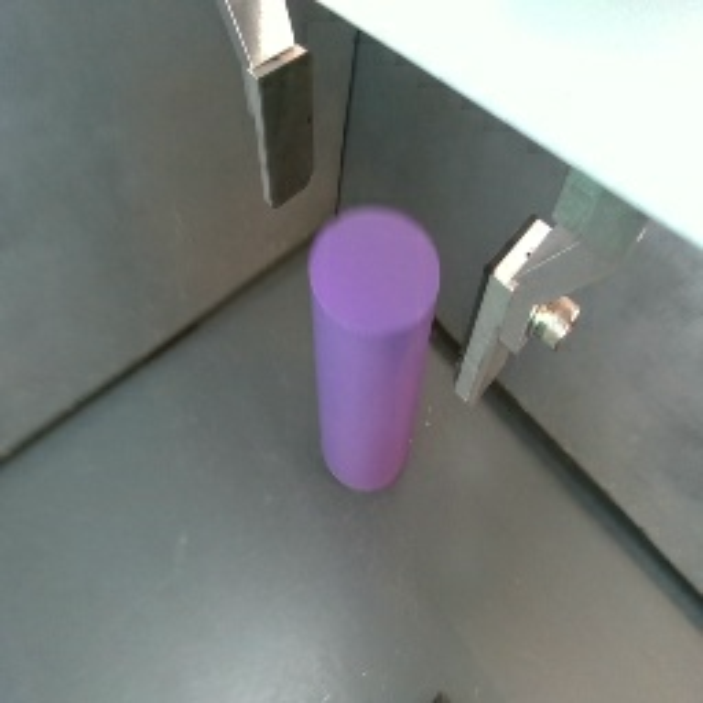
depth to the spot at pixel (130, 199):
25.0 cm
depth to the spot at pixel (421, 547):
21.6 cm
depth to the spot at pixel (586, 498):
22.8 cm
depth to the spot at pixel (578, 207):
9.3 cm
